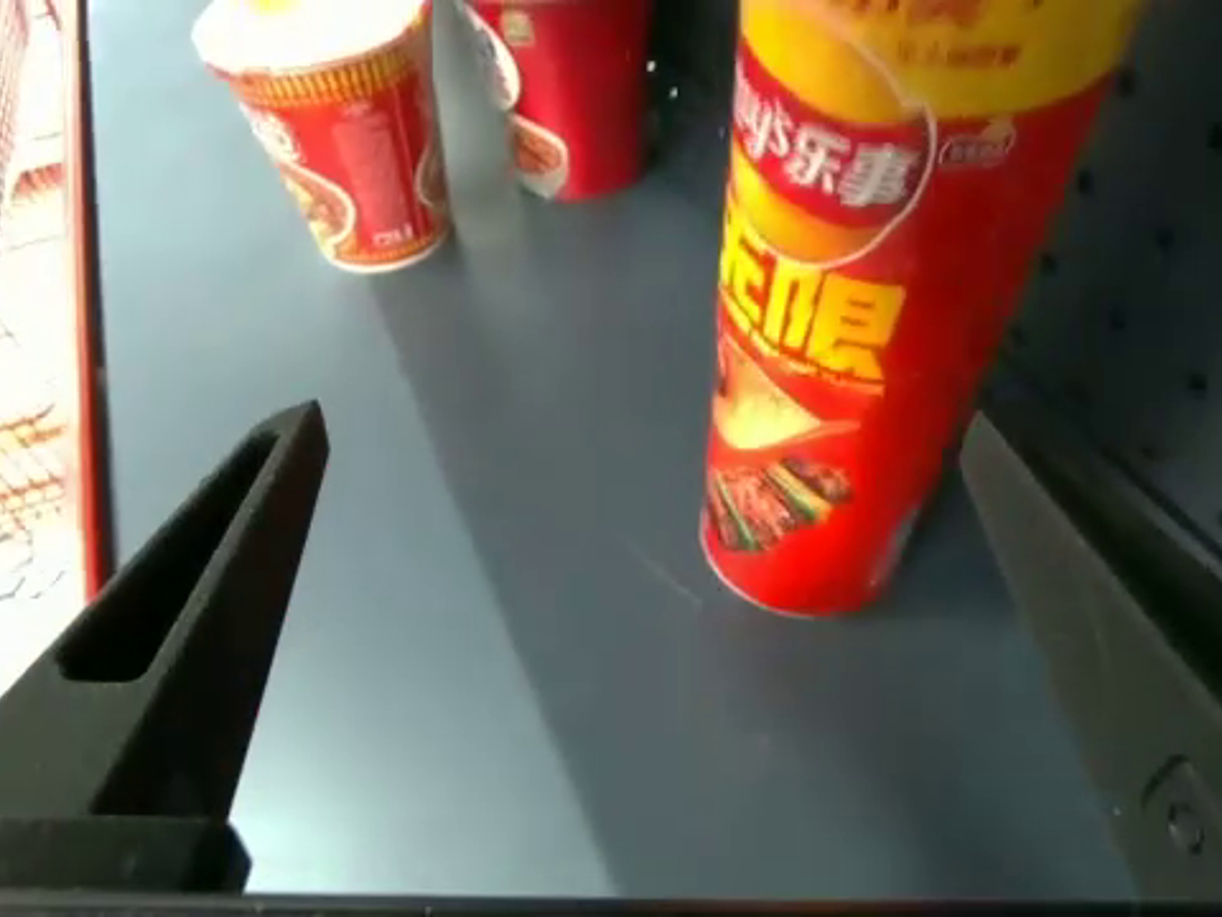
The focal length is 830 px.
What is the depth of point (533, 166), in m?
0.384
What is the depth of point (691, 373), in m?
0.326
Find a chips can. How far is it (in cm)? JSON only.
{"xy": [915, 103], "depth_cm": 12.3}
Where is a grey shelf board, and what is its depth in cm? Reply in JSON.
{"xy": [553, 727], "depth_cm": 24.1}
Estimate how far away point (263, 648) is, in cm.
9.6
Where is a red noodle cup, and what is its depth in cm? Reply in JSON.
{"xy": [558, 47], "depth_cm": 32.4}
